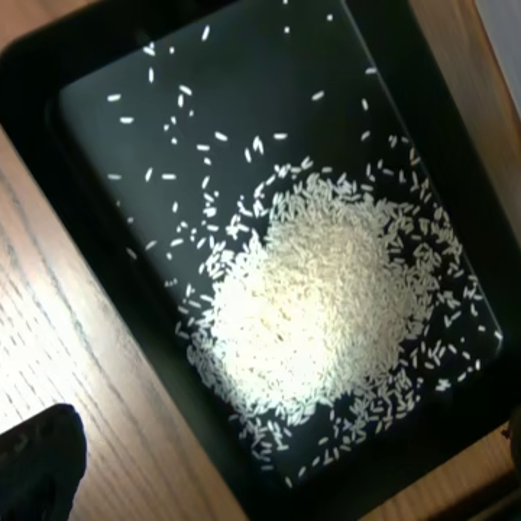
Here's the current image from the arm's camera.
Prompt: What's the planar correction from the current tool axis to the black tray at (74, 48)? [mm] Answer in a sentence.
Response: The in-plane displacement from the gripper axis to the black tray at (74, 48) amounts to 98mm left and 66mm up.

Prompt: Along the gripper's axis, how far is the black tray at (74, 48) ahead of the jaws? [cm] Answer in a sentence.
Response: Along the gripper's pointing direction, the black tray at (74, 48) lies ahead of the fingertips by 15.8cm.

